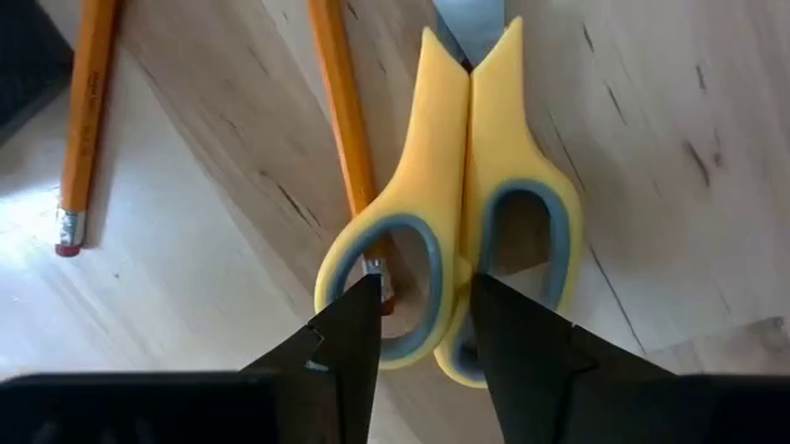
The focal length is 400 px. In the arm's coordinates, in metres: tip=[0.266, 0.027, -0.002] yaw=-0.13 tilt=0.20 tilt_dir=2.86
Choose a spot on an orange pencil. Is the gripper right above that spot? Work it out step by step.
Orange pencil: at (348, 130)
Going straight down, the gripper lands at: (434, 295)
Gap right in the image ≈ -0.025 m
Gap up in the image ≈ 0.043 m
Image right, in the arm's axes = (cos(yaw), sin(yaw)) = (cos(-0.13), sin(-0.13)) = (0.992, -0.130)
Image up, in the arm's axes = (-sin(yaw), cos(yaw)) = (0.130, 0.992)
Move = gap right · image right + gap up · image up = -0.025 · (0.992, -0.130) + 0.043 · (0.130, 0.992) = (-0.019, 0.046) m
Goal = tip + move = (0.266, 0.027) + (-0.019, 0.046) = (0.247, 0.073) m
Distance to move = √((-0.019)² + 0.046²) = 0.050 m
Lined up (within 0.02 m)? 0.050 ≥ 0.02, so no
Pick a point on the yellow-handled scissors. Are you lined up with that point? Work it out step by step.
Yellow-handled scissors: at (459, 234)
Going straight down, the gripper lands at: (434, 295)
Gap right in the image ≈ 0.006 m
Gap up in the image ≈ 0.017 m
Image right, in the arm's axes = (cos(yaw), sin(yaw)) = (cos(-0.13), sin(-0.13)) = (0.992, -0.130)
Image up, in the arm's axes = (-sin(yaw), cos(yaw)) = (0.130, 0.992)
Move = gap right · image right + gap up · image up = 0.006 · (0.992, -0.130) + 0.017 · (0.130, 0.992) = (0.008, 0.016) m
Goal = tip + move = (0.266, 0.027) + (0.008, 0.016) = (0.274, 0.043) m
Distance to move = √(0.008² + 0.016²) = 0.018 m
Lined up (within 0.02 m)? 0.018 < 0.02, so yes
